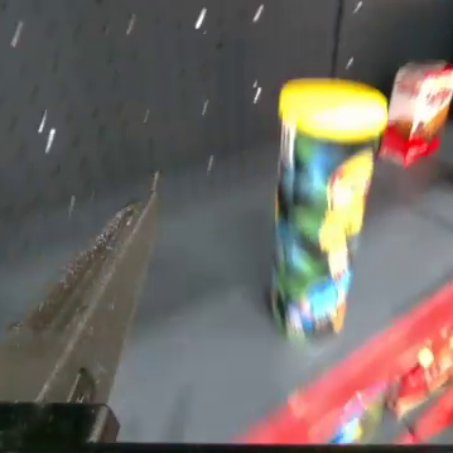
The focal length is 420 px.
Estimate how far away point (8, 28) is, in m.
0.292
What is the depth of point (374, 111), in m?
0.240
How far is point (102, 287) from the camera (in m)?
0.085
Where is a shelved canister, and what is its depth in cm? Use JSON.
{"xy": [333, 114], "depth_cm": 22.3}
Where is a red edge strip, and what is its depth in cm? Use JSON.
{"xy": [303, 423], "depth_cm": 30.7}
